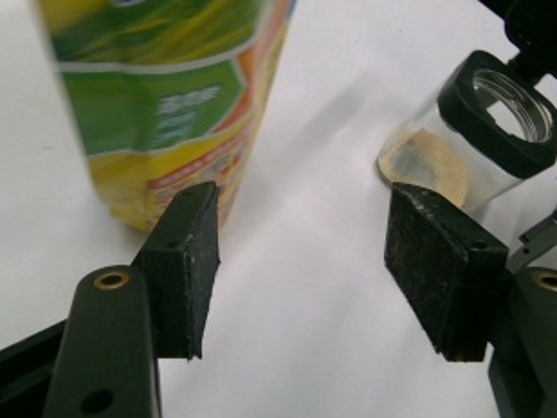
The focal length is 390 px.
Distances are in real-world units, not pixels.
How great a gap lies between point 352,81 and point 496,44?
0.25 meters

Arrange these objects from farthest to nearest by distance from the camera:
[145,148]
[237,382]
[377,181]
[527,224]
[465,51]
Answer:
[465,51]
[527,224]
[377,181]
[237,382]
[145,148]

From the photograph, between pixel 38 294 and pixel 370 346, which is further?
pixel 370 346

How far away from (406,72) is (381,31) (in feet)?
0.17

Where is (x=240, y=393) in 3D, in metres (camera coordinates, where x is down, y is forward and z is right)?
(0.086, 0.182, -0.018)

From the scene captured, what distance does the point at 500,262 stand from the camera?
0.237ft

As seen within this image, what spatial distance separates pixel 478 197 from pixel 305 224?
0.11m

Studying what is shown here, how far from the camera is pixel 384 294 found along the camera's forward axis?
24.1 centimetres

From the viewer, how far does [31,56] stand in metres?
0.22

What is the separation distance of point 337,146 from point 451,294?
216 millimetres

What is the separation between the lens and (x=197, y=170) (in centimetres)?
15.5

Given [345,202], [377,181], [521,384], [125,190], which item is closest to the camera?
[521,384]

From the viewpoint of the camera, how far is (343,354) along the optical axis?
8.35 inches

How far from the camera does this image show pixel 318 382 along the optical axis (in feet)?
0.65

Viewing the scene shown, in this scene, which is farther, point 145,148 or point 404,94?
point 404,94

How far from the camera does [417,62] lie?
0.38 metres

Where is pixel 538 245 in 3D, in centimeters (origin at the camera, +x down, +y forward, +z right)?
(2.0, 21.5, 14.0)

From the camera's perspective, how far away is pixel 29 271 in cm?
17.0

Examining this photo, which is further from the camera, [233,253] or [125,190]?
[233,253]

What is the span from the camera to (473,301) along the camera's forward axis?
0.246 feet

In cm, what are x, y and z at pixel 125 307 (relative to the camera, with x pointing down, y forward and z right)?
(1.6, 6.3, -2.5)

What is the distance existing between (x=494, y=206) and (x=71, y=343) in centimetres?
33.8

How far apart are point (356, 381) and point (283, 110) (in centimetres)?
17.9
